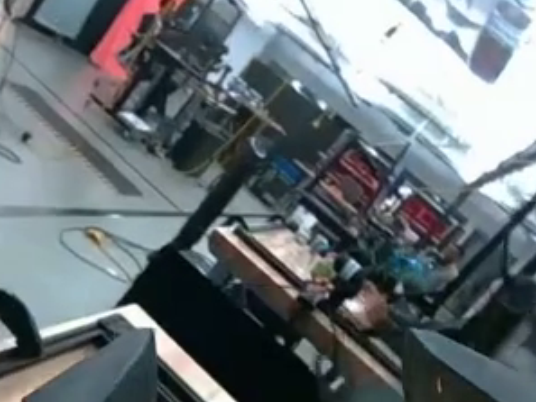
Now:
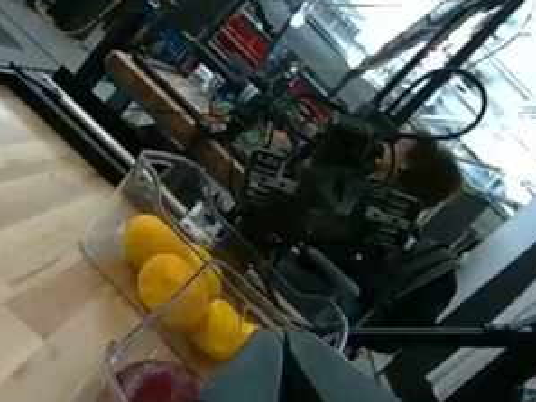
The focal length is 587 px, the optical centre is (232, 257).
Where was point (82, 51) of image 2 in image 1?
[197, 189]
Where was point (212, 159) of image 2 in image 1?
[315, 333]
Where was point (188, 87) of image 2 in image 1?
[292, 243]
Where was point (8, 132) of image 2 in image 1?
out of view
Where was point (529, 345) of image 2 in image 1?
out of view
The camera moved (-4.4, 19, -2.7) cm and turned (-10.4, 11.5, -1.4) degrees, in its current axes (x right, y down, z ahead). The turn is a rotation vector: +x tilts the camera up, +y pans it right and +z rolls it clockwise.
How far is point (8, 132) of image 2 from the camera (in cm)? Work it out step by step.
Match in image 1: out of view, so can't triangulate
Depth ≈ 62.4 cm
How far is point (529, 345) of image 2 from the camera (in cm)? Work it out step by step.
Match in image 1: out of view, so can't triangulate
Depth ≈ 75.0 cm
